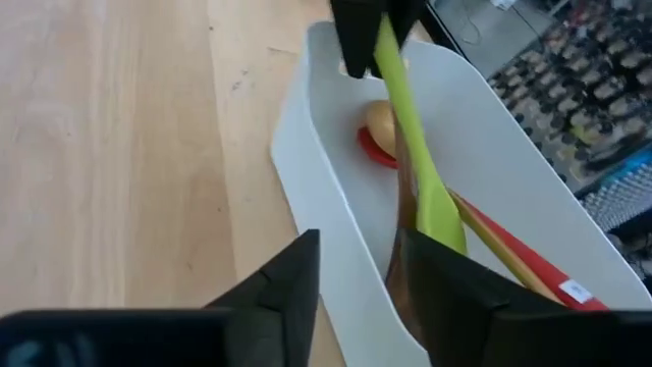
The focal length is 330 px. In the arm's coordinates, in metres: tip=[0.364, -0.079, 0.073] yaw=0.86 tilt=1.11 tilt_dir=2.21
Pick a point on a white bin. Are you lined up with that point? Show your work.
White bin: pixel (326, 194)
Spot straight below the gripper: (285, 318)
Gap right in the image ≈ -0.001 m
Gap up in the image ≈ 0.040 m
Image right, in the arm's axes = (cos(yaw), sin(yaw)) = (cos(0.86), sin(0.86)) = (0.652, 0.758)
Image up, in the arm's axes = (-sin(yaw), cos(yaw)) = (-0.758, 0.652)
Move = gap right · image right + gap up · image up = -0.001 · (0.652, 0.758) + 0.040 · (-0.758, 0.652) = (-0.031, 0.025) m
New position = tip + move = (0.364, -0.079) + (-0.031, 0.025) = (0.333, -0.054) m
Length of the move = √((-0.031)² + 0.025²) = 0.040 m
Lined up (within 0.02 m)? 0.040 ≥ 0.02, so no
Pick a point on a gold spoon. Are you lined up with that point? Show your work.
Gold spoon: pixel (380, 124)
Spot straight below the gripper: (285, 318)
Gap right in the image ≈ 0.039 m
Gap up in the image ≈ 0.114 m
Image right, in the arm's axes = (cos(yaw), sin(yaw)) = (cos(0.86), sin(0.86)) = (0.652, 0.758)
Image up, in the arm's axes = (-sin(yaw), cos(yaw)) = (-0.758, 0.652)
Move = gap right · image right + gap up · image up = 0.039 · (0.652, 0.758) + 0.114 · (-0.758, 0.652) = (-0.061, 0.104) m
New position = tip + move = (0.364, -0.079) + (-0.061, 0.104) = (0.303, 0.025) m
Length of the move = √((-0.061)² + 0.104²) = 0.121 m
Lined up (within 0.02 m)? 0.121 ≥ 0.02, so no
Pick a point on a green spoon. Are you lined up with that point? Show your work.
Green spoon: pixel (423, 174)
Spot straight below the gripper: (285, 318)
Gap right in the image ≈ 0.041 m
Gap up in the image ≈ 0.052 m
Image right, in the arm's axes = (cos(yaw), sin(yaw)) = (cos(0.86), sin(0.86)) = (0.652, 0.758)
Image up, in the arm's axes = (-sin(yaw), cos(yaw)) = (-0.758, 0.652)
Move = gap right · image right + gap up · image up = 0.041 · (0.652, 0.758) + 0.052 · (-0.758, 0.652) = (-0.013, 0.065) m
New position = tip + move = (0.364, -0.079) + (-0.013, 0.065) = (0.351, -0.014) m
Length of the move = √((-0.013)² + 0.065²) = 0.066 m
Lined up (within 0.02 m)? 0.066 ≥ 0.02, so no
